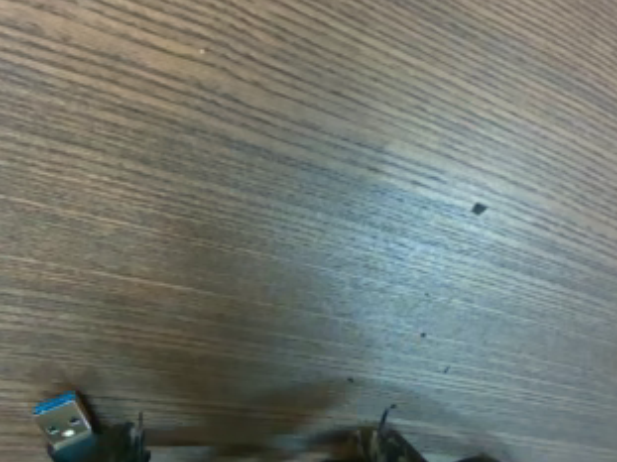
Q: Is the distance from the camera to point [584, 6] greater than the distance to the blue USB plug at [66, 427]?
A: No
B: Yes
A: B: Yes
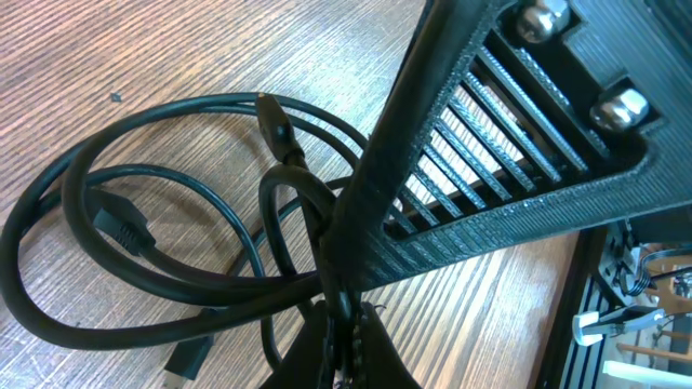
Q: Is the distance from the camera to point [24, 97] greater than the distance to point [582, 330]?
A: Yes
B: No
A: B: No
